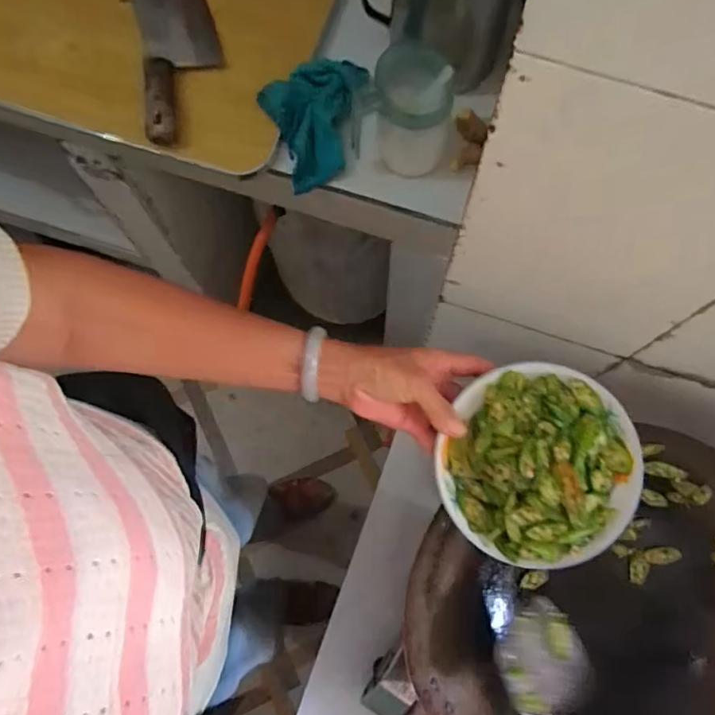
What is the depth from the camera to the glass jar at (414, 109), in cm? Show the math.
Edge pixels: (414, 42), (414, 178)
True size across the view ≈ 14.2 cm
Size in the image = 178 - 42 = 136 px
Focal length ≈ 540 px
Depth = focal length · true size / size in the image = 540 · 14.2 / 136 = 56.4 cm
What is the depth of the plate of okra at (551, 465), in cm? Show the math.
Edge pixels: (434, 465), (643, 465)
True size across the view ≈ 17.4 cm
Size in the image = 643 - 434 = 209 px
Depth = focal length · true size / size in the image = 540 · 17.4 / 209 = 45.0 cm
